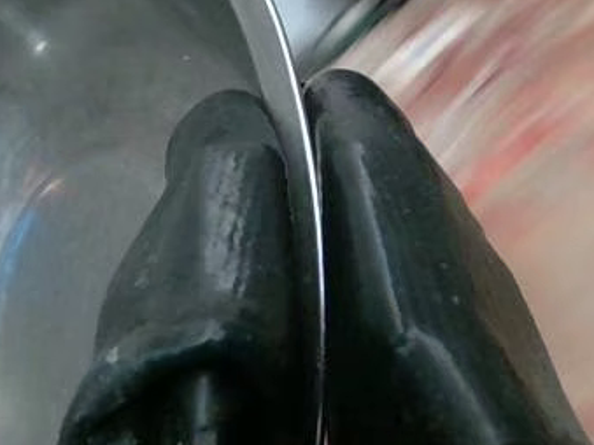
Tell me the distance from the viewpoint to the point at (402, 48). Use inches. Leave out the unit.
=> 27.5
Determine whether the point at (4, 79) is positioned at a distance of less than 10 inches from the camera.
=> yes
Estimate how far from the lens the point at (516, 41) is. Use inches. Leave out the unit.
=> 21.1
